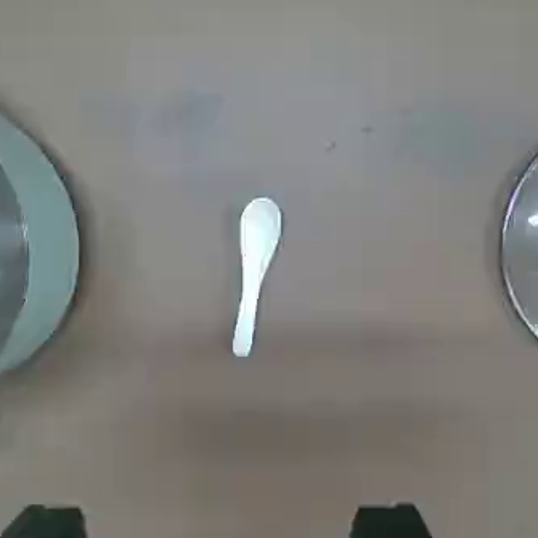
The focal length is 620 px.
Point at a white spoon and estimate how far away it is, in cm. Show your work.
Location: (260, 220)
Endpoints: (253, 340), (262, 198)
Size in pixels = sqrt((262 - 253)^2 + (340 - 198)^2) = 142 px
Physical size: about 13.2 cm
Distance from the camera = focal length * physical size / size in pixels = 620 * 13.2 / 142 = 57.6 cm
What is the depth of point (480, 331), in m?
0.58
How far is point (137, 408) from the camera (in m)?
0.60
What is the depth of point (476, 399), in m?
0.59
